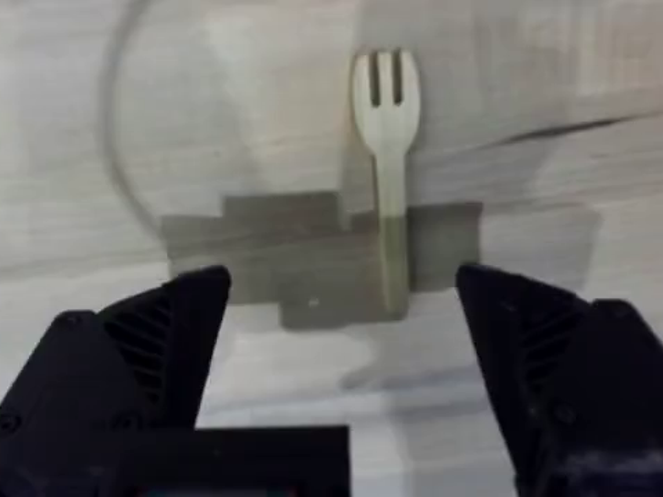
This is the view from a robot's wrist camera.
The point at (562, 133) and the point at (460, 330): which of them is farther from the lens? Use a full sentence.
Given the point at (562, 133) and the point at (460, 330), the farther one from the lens is the point at (460, 330).
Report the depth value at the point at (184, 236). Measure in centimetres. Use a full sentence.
Judging by eye, the point at (184, 236) is 21.7 centimetres from the camera.
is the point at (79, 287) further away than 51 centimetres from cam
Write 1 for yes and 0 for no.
0
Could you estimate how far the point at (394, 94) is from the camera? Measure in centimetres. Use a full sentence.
Seen from the camera, the point at (394, 94) lies at a depth of 19.1 centimetres.
